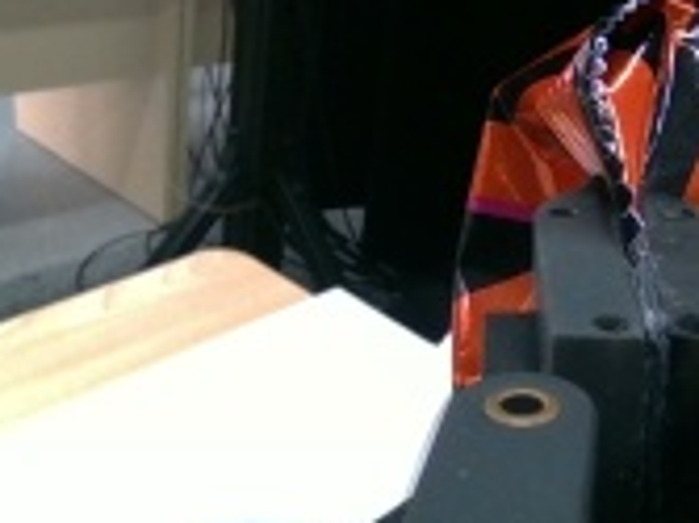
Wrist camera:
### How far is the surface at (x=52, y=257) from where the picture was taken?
1883 millimetres

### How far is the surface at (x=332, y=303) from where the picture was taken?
535 millimetres

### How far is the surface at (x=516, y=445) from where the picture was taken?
70 millimetres

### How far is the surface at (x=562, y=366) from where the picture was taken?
84 millimetres

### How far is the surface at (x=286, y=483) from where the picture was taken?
408 millimetres

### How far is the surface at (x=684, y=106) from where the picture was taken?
126 millimetres

